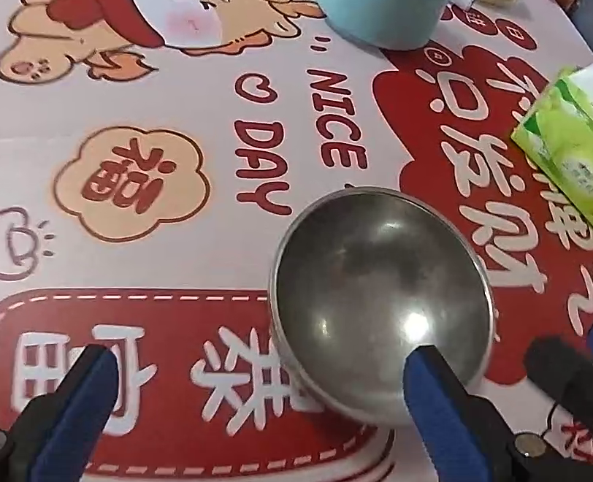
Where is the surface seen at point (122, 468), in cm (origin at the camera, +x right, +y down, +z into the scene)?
(-7.7, 10.5, 17.6)

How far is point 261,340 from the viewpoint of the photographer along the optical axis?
0.222m

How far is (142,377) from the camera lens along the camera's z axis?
0.197m

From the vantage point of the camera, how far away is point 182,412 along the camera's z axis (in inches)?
7.70

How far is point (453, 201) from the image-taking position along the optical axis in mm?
299

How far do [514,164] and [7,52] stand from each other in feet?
1.337

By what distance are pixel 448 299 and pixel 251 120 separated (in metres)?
0.165

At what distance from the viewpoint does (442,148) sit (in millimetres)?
320

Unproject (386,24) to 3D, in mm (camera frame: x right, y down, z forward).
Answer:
(76, -173, 328)

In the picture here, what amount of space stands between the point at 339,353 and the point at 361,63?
0.799 ft

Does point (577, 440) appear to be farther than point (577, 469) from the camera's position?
Yes

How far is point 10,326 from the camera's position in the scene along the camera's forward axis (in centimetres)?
18.8

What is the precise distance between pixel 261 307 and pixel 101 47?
220 mm

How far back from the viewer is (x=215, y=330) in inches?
8.58

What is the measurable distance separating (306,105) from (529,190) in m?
0.192

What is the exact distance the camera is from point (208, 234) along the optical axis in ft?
0.788

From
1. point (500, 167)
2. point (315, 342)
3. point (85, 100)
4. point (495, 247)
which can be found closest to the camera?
point (315, 342)

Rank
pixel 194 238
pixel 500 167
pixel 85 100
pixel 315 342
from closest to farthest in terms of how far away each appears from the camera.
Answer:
pixel 315 342
pixel 194 238
pixel 85 100
pixel 500 167

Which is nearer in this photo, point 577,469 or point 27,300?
point 577,469

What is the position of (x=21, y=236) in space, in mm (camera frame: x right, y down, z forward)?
(-147, -2, 209)

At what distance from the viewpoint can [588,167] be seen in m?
0.302

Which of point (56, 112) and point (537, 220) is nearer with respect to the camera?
point (56, 112)

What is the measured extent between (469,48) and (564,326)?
0.933 ft
